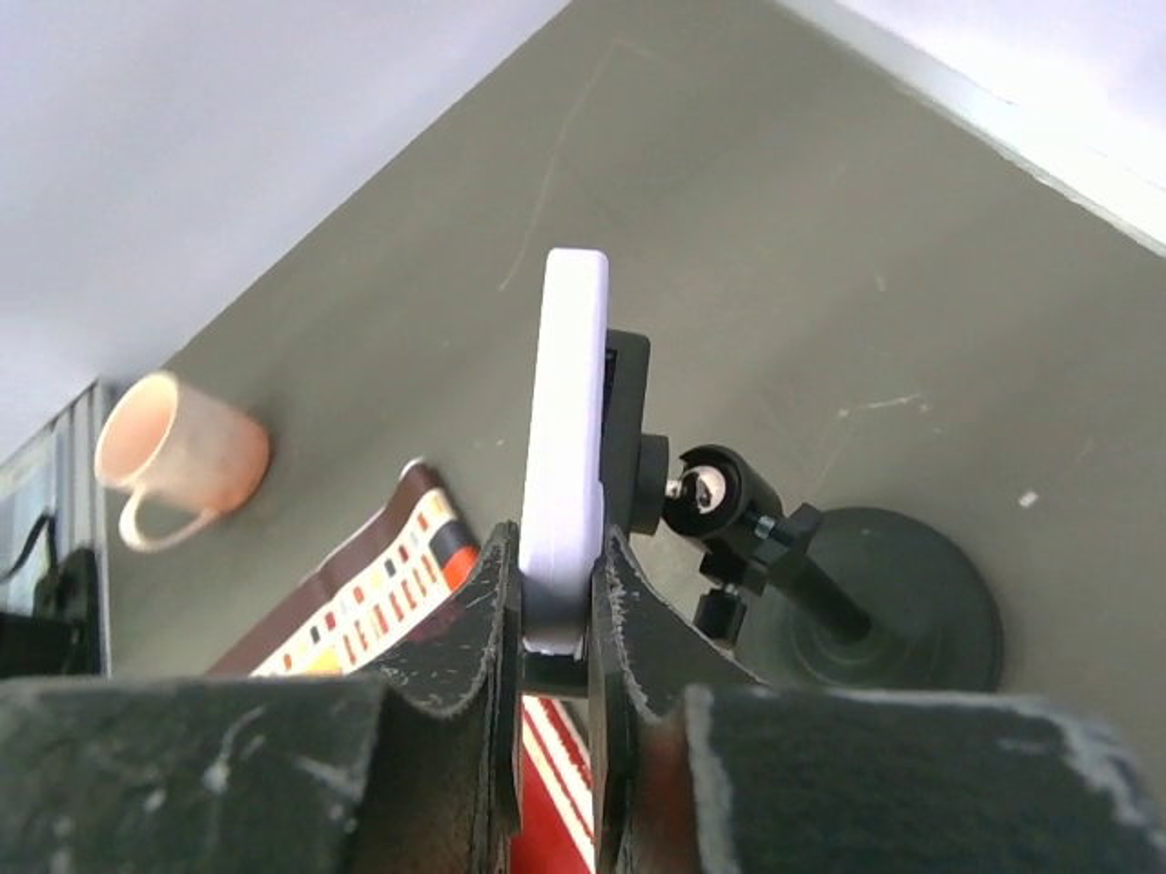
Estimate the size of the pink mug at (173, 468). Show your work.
Physical span ~ 12.0 cm
Endpoints: (131, 547), (213, 397)
Span in pixels = sqrt((213 - 131)**2 + (547 - 397)**2) = 171 px
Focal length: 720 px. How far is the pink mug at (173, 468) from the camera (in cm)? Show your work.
Distance from the camera = focal length * physical span / span in pixels = 720 * 12.0 / 171 = 50.5 cm
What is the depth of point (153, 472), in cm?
49.3
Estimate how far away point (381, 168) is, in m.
0.663
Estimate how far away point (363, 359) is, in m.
0.563
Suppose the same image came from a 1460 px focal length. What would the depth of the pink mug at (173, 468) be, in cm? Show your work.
Distance from the camera = focal length * physical span / span in pixels = 1460 * 12.0 / 171 = 102.5 cm
